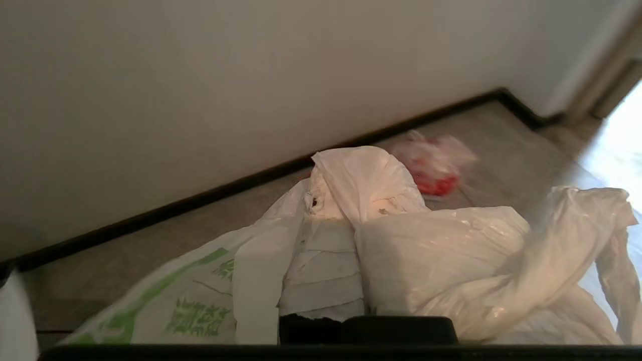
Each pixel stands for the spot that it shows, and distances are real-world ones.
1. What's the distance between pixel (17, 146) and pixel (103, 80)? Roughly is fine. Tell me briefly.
I'd say 22 centimeters.
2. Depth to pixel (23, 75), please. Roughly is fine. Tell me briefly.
The camera is 49 centimeters from pixel (23, 75).
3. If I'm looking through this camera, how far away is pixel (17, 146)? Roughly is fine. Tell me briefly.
58 centimeters.
